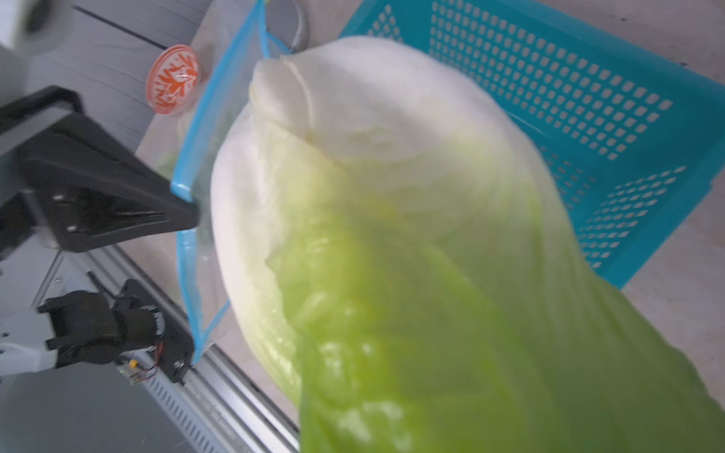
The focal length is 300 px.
**Along the viewing direction, how far away is pixel 668,276? Tell me briefly.**
About 30.7 cm from the camera.

**I'm trying to figure out if pixel 4,186 or pixel 587,154 is closer to the camera. Which? Tell me briefly.**
pixel 4,186

**Guess how far pixel 690,31 is from the lens. Tell me briefly.**
Around 34.1 cm.

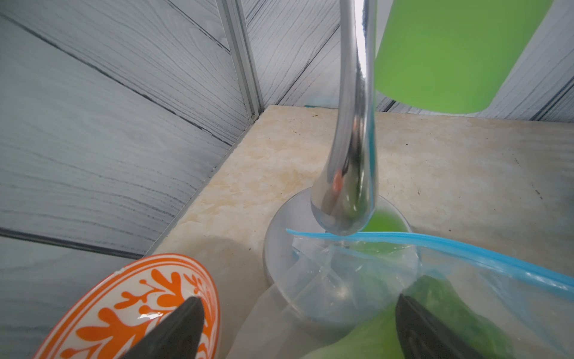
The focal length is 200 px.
**Along the viewing direction, how far away is pixel 217,262? Tell me briefly.**
About 20.3 cm from the camera.

**I'm trying to figure out if pixel 91,35 or pixel 148,165 is closer to the camera. Which? Tell me briefly.**
pixel 91,35

**Guess how far pixel 212,118 is from the lens. Tell me briefly.**
Around 35.7 cm.

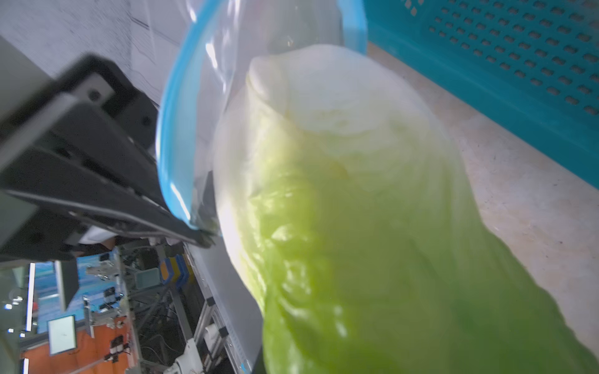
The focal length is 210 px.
**Along the viewing direction, how far away is pixel 77,173? Tell me briefly.**
About 8.4 cm from the camera.

**I'm trying to figure out if pixel 525,48 or pixel 79,121 is closer to the camera. Which? Tell me briefly.**
pixel 79,121

**Guess how far pixel 79,227 is from the lens. Tell me briefly.**
Around 12.4 cm.

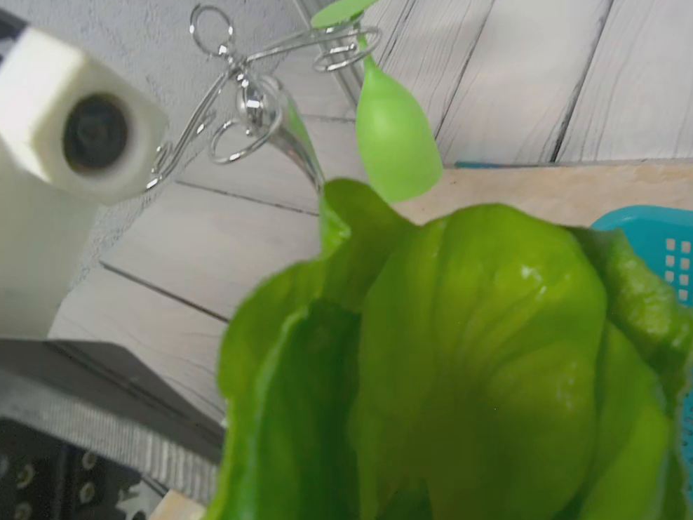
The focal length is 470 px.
**Along the viewing direction, how far away is pixel 358,191? Tell me briefly.**
About 8.9 cm from the camera.

**I'm trying to figure out if pixel 146,145 or pixel 474,93 is closer to the camera. Which? Tell me briefly.**
pixel 146,145

**Guess how far pixel 678,77 is from the lens. Tell me briefly.**
Around 46.2 cm.

